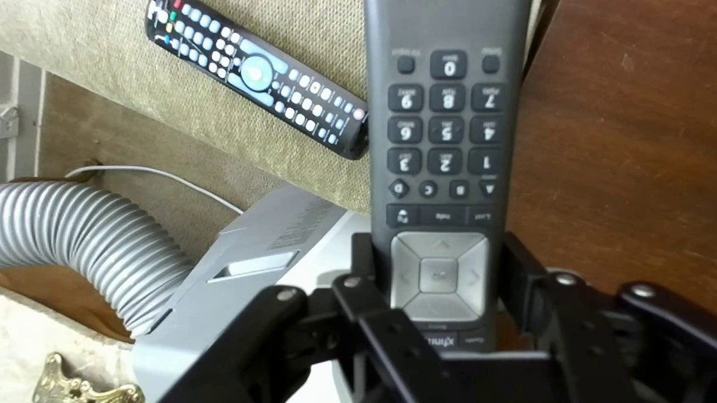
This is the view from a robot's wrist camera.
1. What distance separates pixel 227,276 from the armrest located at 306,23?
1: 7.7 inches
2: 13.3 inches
2
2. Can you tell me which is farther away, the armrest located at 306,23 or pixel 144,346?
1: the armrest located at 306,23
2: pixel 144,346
2
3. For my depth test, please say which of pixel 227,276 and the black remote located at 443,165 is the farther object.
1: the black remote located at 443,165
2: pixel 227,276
2
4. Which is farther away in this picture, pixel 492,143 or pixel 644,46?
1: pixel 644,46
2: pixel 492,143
1
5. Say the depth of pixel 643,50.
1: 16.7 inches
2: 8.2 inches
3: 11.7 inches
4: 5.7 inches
1
